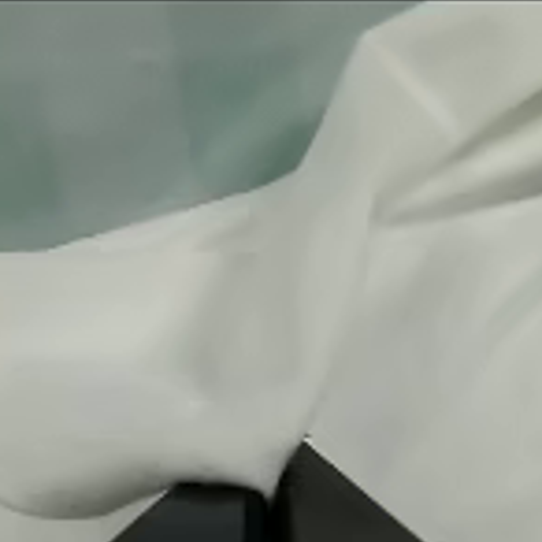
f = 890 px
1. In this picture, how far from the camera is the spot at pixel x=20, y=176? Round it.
24 cm.
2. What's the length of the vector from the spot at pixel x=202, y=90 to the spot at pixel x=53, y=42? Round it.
4 cm.
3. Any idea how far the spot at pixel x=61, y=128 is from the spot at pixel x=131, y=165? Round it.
2 cm.
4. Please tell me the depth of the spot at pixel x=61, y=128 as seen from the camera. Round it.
24 cm.
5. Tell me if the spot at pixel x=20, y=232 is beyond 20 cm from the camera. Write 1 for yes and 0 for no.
1
